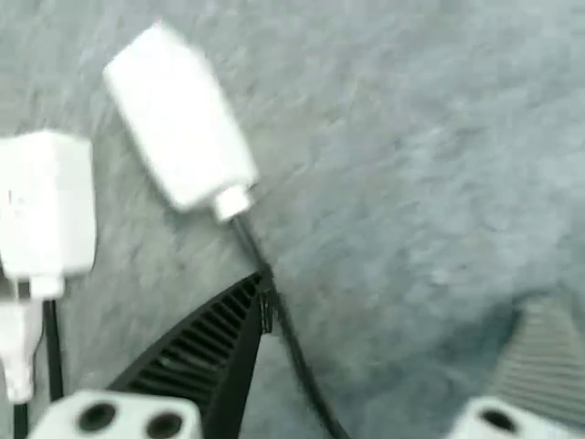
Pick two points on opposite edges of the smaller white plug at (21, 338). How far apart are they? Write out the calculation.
Physical span ≈ 3.4 cm
Edge pixels: (21, 302), (21, 403)
Span in pixels = 403 − 302 = 101 px
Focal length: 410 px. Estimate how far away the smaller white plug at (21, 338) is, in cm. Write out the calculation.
Distance from the camera = focal length × physical span / span in pixels = 410 × 3.4 / 101 = 13.8 cm
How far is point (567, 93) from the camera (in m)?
0.09
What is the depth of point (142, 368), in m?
0.09
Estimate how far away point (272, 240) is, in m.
0.11
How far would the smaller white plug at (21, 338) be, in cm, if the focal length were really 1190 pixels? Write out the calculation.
Distance from the camera = focal length × physical span / span in pixels = 1190 × 3.4 / 101 = 40.1 cm
